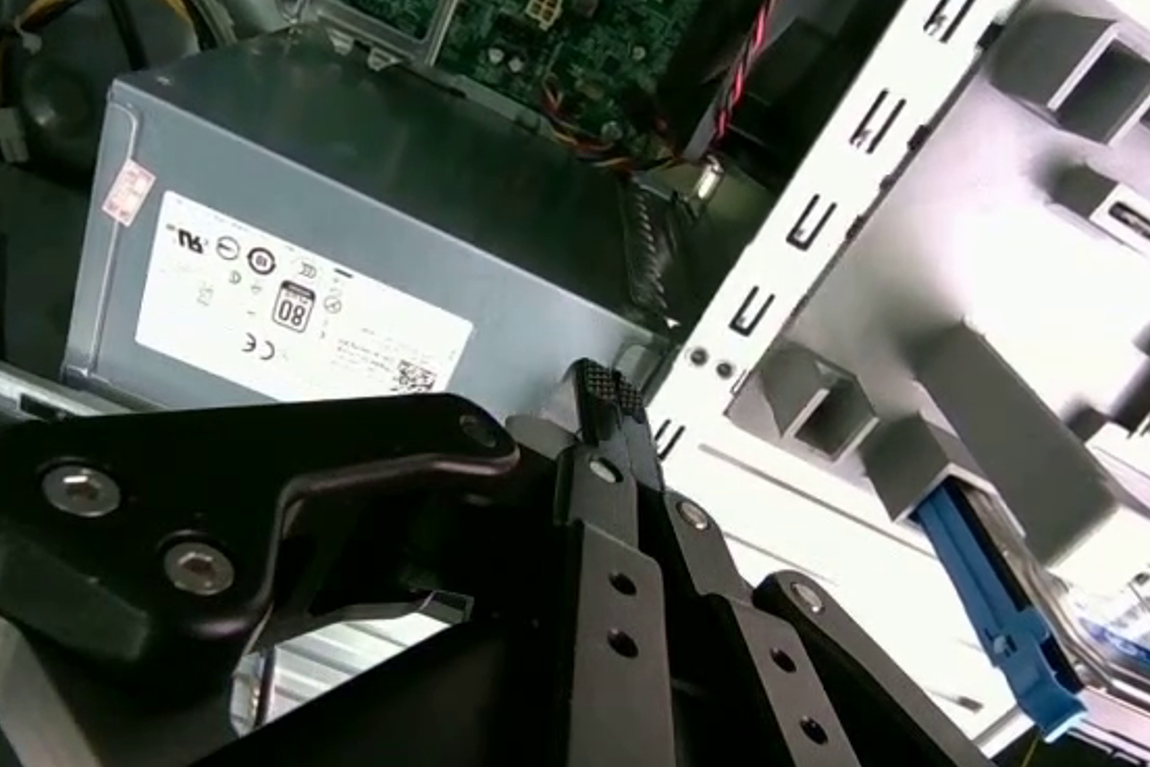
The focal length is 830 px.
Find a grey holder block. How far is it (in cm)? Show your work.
Pixel: (1092, 73)
Edges: (1021, 29), (1148, 109)
Apparent span = √((1148 - 1021)² + (109 - 29)²) = 150 px
Actual span ≈ 5.4 cm
Depth = focal length · actual span / apparent span = 830 · 5.4 / 150 = 29.9 cm
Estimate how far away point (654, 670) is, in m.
0.08
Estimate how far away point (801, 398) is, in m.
0.34
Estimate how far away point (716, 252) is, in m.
0.24
